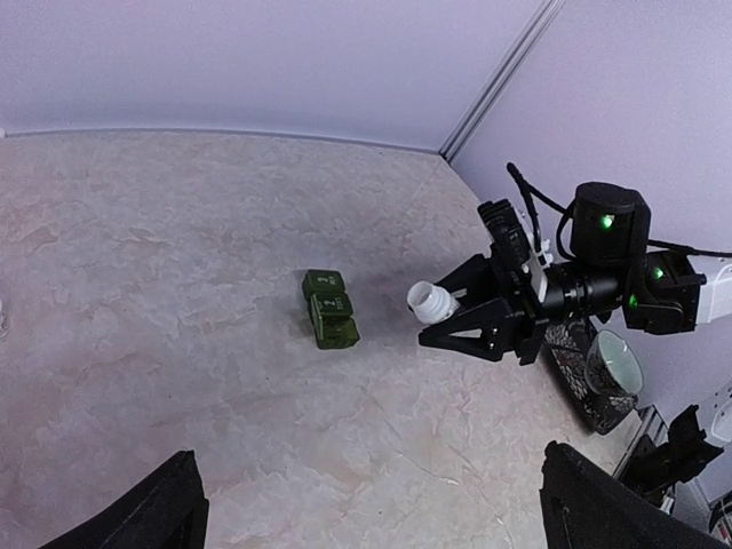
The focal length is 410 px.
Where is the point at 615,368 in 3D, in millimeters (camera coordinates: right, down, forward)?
(378, 143, 524)

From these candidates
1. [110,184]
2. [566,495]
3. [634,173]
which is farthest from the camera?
[634,173]

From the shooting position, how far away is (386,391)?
39.9 cm

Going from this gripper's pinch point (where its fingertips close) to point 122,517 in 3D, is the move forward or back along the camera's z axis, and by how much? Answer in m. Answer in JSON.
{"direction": "back", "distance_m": 0.035}

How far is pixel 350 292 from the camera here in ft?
1.536

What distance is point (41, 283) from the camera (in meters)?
0.287

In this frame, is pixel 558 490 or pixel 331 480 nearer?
pixel 558 490

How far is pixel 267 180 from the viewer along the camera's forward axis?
53.6cm

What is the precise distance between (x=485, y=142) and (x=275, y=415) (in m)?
0.786

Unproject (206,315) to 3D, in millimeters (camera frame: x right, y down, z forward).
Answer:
(-151, 38, 360)

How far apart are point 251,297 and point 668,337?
0.727 m

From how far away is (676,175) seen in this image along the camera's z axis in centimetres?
56.6

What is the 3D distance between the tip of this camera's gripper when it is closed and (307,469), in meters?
0.245

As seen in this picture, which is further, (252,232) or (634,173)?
(634,173)

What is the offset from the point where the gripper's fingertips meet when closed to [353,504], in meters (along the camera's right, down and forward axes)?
(-0.012, 0.142, 0.208)

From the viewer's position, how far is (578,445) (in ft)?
1.542

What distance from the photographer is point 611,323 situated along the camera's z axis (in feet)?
2.308

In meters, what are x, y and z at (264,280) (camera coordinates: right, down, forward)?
(-0.109, 0.006, 0.421)

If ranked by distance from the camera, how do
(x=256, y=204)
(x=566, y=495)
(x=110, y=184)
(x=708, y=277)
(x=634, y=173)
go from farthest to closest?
1. (x=634, y=173)
2. (x=256, y=204)
3. (x=110, y=184)
4. (x=708, y=277)
5. (x=566, y=495)

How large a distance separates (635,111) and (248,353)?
766 millimetres

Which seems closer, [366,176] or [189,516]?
[189,516]

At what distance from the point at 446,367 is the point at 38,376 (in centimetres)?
41.8

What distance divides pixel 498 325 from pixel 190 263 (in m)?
0.300

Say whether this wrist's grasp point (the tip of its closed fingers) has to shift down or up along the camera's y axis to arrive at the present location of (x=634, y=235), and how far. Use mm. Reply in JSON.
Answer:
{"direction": "up", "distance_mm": 85}

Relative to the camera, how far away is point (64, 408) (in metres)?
0.238

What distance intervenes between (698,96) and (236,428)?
853 mm

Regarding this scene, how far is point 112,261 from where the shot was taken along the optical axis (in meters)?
0.342
